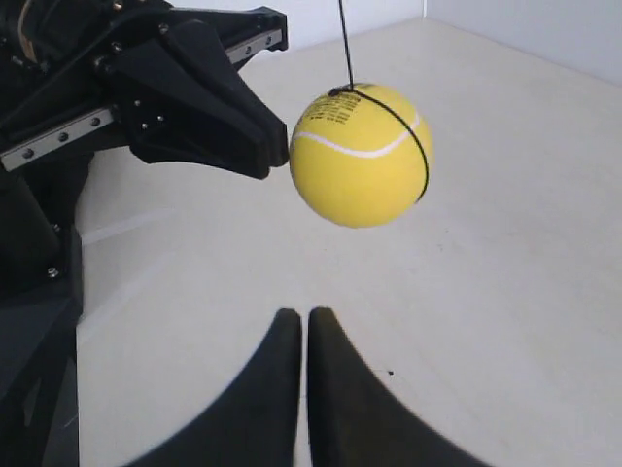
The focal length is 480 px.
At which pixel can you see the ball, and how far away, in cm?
(362, 156), 16.2 cm

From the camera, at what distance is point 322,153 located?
0.553 feet

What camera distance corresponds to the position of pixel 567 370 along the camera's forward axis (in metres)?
0.32

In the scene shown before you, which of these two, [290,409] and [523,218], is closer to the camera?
[290,409]

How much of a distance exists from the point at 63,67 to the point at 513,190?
416mm

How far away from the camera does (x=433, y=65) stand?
780mm

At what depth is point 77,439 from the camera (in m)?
0.32

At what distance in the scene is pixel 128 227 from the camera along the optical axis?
50.2cm

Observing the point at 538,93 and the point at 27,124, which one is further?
the point at 538,93

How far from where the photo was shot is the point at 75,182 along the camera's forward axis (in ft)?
1.79

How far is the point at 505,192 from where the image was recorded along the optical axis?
482mm

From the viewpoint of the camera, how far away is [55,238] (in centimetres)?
43.1

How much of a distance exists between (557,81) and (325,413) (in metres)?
0.73

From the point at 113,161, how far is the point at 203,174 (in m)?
0.14

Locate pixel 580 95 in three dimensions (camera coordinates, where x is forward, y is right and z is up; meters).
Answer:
(0.635, 0.356, 0.154)

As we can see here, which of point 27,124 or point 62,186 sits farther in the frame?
point 62,186

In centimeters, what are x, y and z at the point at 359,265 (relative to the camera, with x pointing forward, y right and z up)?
(41.8, 4.3, -4.5)

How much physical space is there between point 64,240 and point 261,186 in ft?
0.67
